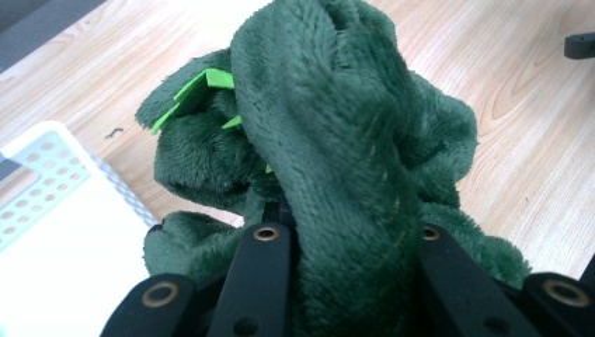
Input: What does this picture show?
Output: A wrist or gripper camera view of a fuzzy dark green plush item between black gripper parts, above a light wood-grain surface with a white container to the left.
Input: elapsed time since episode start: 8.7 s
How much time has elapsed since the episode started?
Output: 8.7 s
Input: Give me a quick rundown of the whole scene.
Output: A fuzzy dark green item with bright green pieces on it fills the middle of the view, with black gripper parts at the bottom edge. A white container with a perforated side sits on the left on a light wood-grain surface. Part of a dark object shows at the upper right edge.
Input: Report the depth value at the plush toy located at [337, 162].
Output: about 69 mm
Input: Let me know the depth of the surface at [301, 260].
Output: about 75 mm
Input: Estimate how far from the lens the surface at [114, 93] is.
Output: about 346 mm
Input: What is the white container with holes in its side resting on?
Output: It's on the light wood-grain surface.
